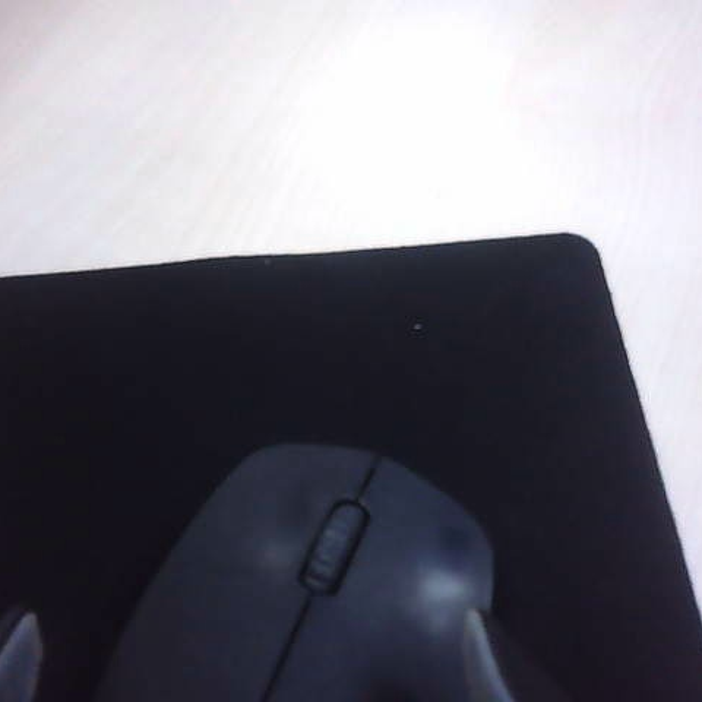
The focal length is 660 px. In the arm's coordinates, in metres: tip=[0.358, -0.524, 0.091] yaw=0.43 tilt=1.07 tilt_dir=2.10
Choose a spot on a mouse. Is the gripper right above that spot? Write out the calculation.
Mouse: at (326, 578)
Going straight down, the gripper lands at: (307, 665)
Gap right in the image ≈ 0.008 m
Gap up in the image ≈ 0.011 m
Image right, in the arm's axes = (cos(yaw), sin(yaw)) = (cos(0.43), sin(0.43)) = (0.909, 0.417)
Image up, in the arm's axes = (-sin(yaw), cos(yaw)) = (-0.417, 0.909)
Move = gap right * image right + gap up * image up = 0.008 * (0.909, 0.417) + 0.011 * (-0.417, 0.909) = (0.003, 0.013) m
Target = tip + move = (0.358, -0.524) + (0.003, 0.013) = (0.361, -0.511) m
Length of the move = sqrt(0.003^2 + 0.013^2) = 0.013 m
Lined up (within 0.02 m)? 0.013 < 0.02, so yes
